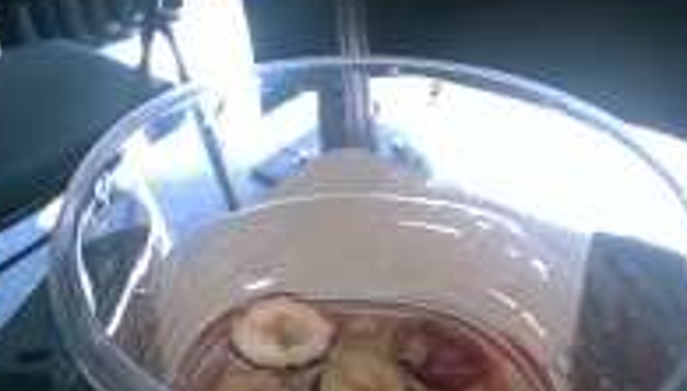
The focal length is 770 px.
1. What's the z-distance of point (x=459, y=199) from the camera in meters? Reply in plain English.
The camera is separated from point (x=459, y=199) by 0.14 m.
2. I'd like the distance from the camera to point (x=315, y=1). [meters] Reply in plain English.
Relative to the camera, point (x=315, y=1) sits at a depth of 1.36 m.
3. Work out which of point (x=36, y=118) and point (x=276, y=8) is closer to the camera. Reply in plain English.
Between point (x=36, y=118) and point (x=276, y=8), the lens is nearest to point (x=36, y=118).
